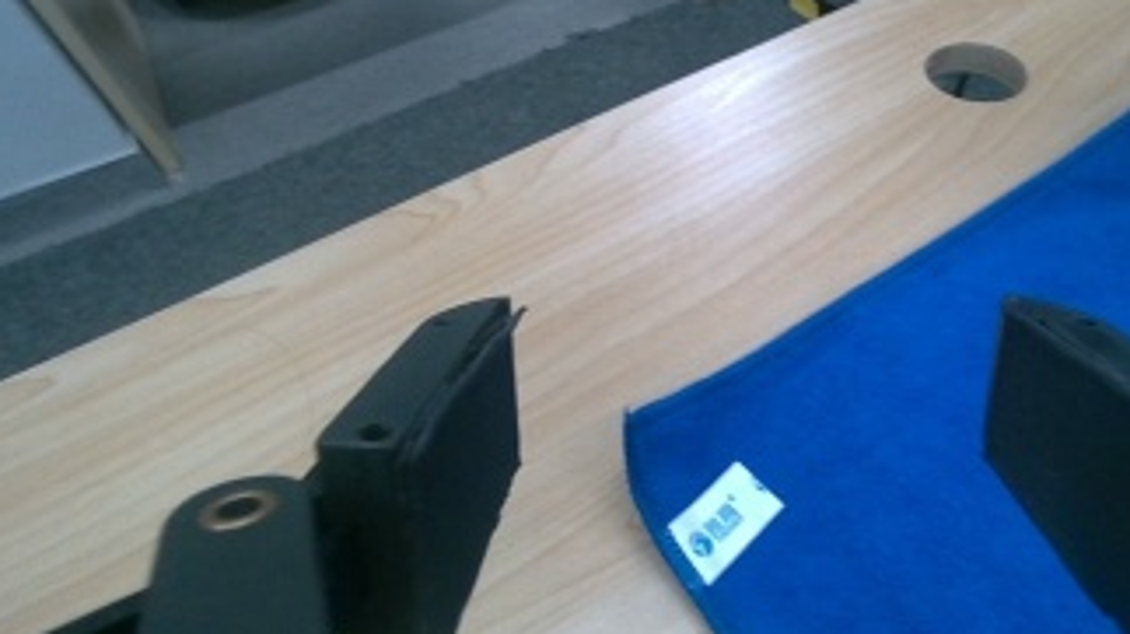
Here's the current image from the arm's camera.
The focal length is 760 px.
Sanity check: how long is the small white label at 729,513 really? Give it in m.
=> 0.032
